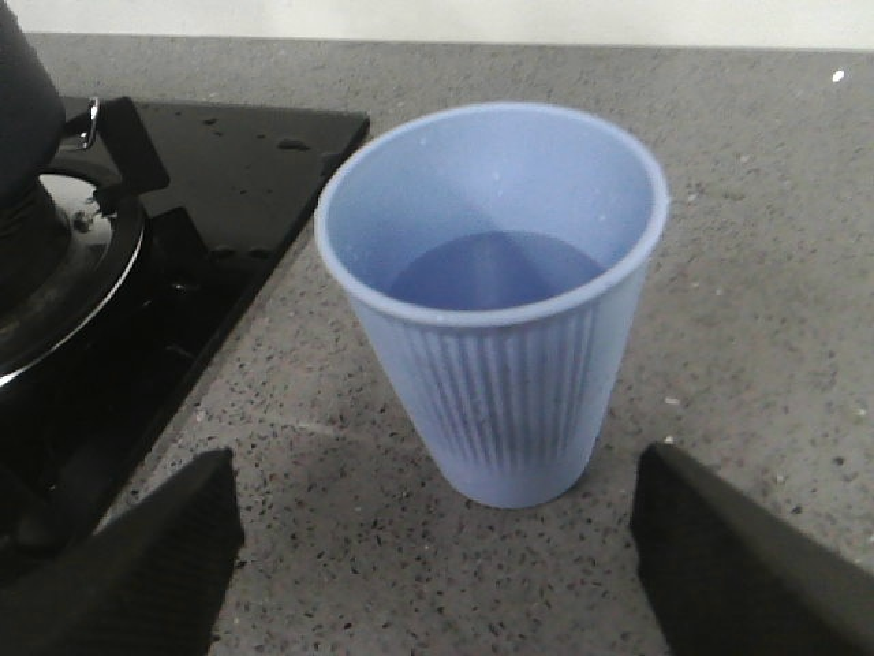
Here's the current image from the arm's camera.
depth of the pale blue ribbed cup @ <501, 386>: 15.1 cm.
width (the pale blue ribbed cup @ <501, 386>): 7.5 cm.
